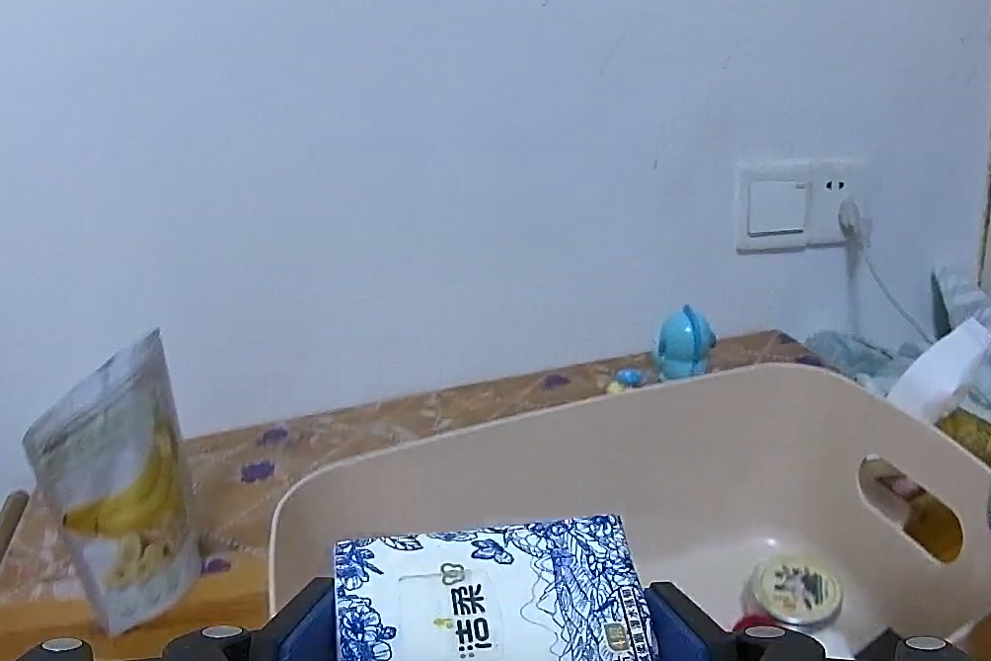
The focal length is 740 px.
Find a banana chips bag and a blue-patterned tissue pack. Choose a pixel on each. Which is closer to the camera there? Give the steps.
Banana chips bag: at (106, 448), depth ≈ 36.9 cm
Blue-patterned tissue pack: at (490, 635), depth ≈ 13.1 cm
Comparison: 13.1 < 36.9
Answer: blue-patterned tissue pack
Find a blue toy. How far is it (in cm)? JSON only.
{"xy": [687, 337], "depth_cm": 59.4}
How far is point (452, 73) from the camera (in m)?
0.539
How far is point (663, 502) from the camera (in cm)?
39.5
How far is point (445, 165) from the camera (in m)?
0.572
